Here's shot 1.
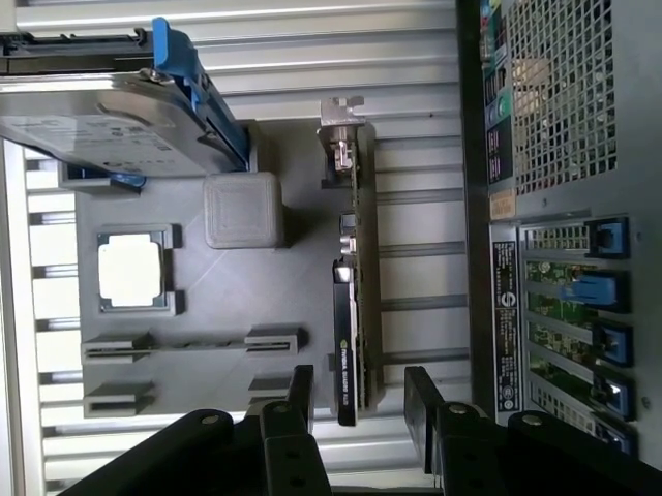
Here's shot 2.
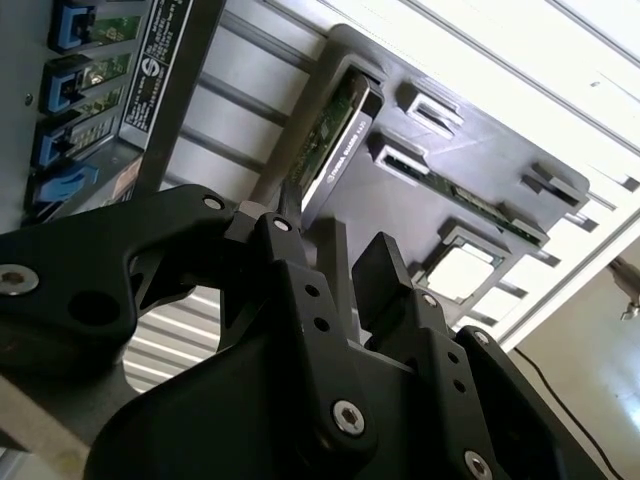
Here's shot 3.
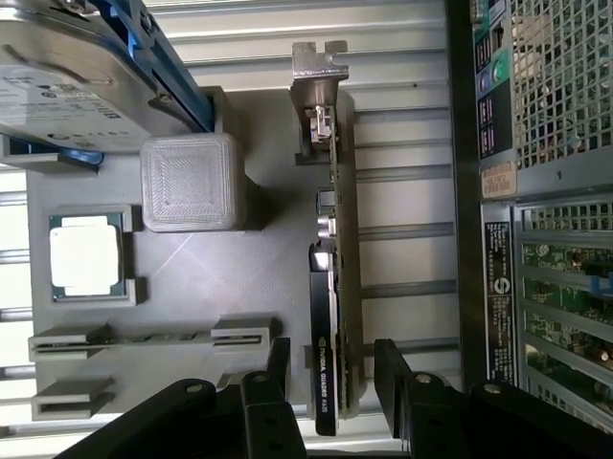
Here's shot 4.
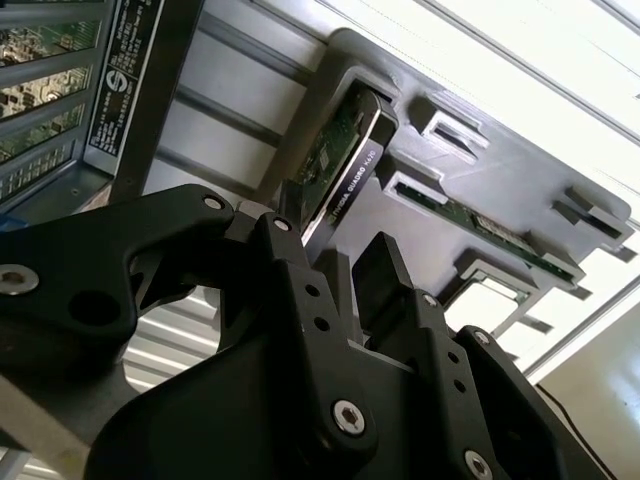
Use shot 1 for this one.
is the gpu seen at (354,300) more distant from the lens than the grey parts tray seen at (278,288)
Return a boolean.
False
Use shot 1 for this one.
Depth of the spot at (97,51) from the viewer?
144 mm.
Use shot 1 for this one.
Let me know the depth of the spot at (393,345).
301 mm.
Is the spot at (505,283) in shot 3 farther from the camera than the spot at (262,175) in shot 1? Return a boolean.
True
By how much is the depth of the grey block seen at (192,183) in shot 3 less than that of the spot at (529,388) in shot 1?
165 mm.
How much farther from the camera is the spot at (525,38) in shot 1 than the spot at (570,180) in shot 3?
63 mm.
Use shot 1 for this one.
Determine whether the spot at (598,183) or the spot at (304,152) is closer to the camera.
The spot at (598,183).
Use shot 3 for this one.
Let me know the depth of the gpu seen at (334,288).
175 mm.
